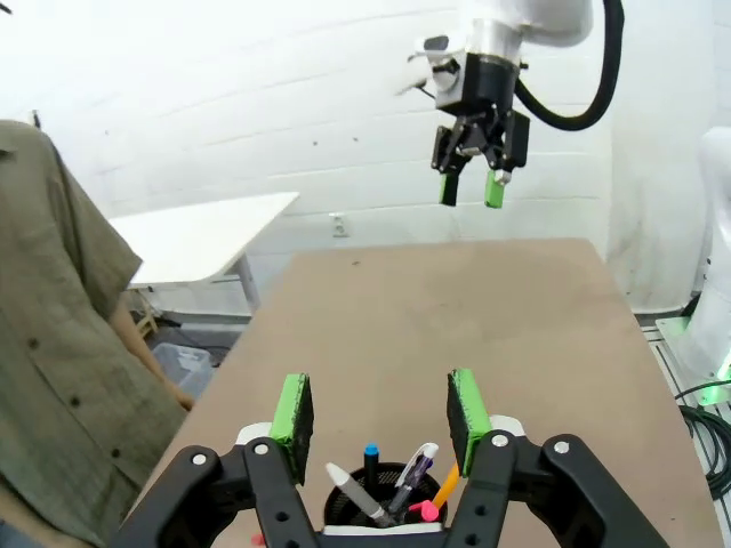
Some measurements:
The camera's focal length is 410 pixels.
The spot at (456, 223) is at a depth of 69.0 inches.
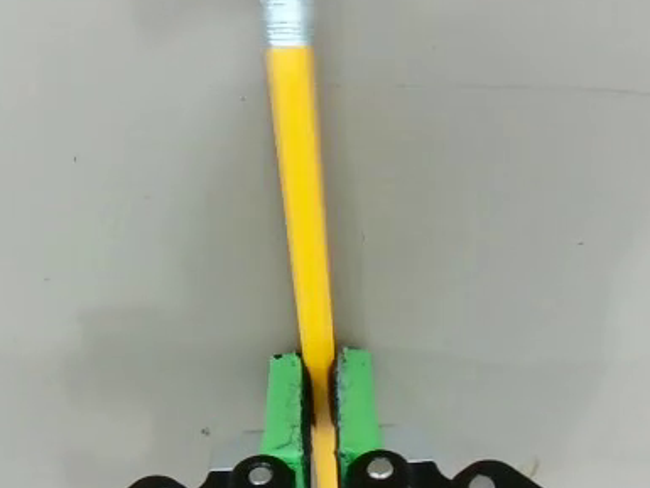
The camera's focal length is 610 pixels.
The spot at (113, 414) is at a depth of 6.3 inches.
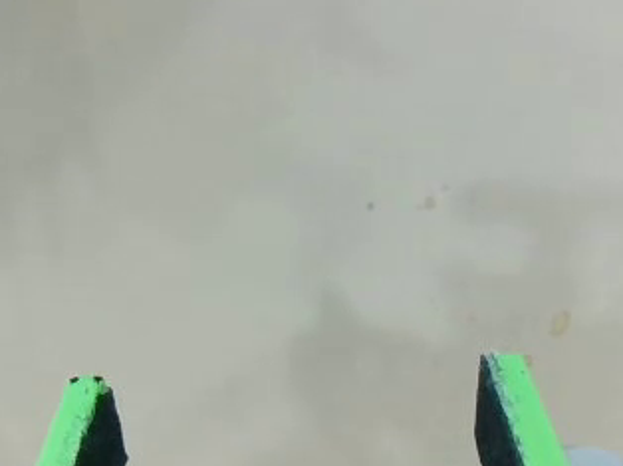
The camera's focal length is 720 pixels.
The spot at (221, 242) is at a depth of 13.2 inches.
